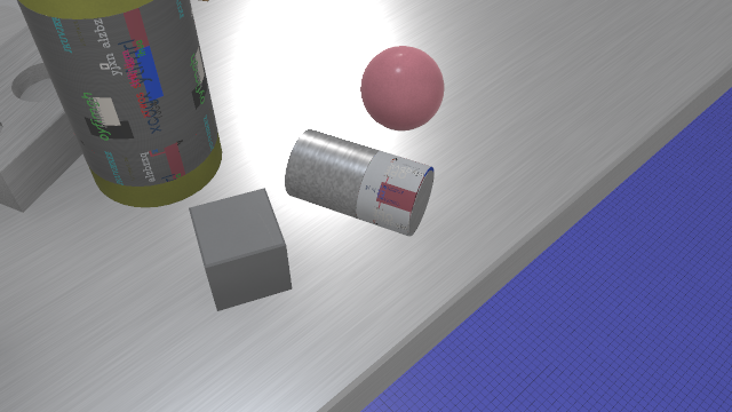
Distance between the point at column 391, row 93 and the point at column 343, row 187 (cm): 6
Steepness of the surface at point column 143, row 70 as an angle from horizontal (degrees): 90
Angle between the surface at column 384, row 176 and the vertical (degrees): 69
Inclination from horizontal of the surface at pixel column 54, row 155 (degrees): 90
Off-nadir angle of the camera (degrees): 41
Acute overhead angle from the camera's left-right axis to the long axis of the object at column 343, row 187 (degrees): 24
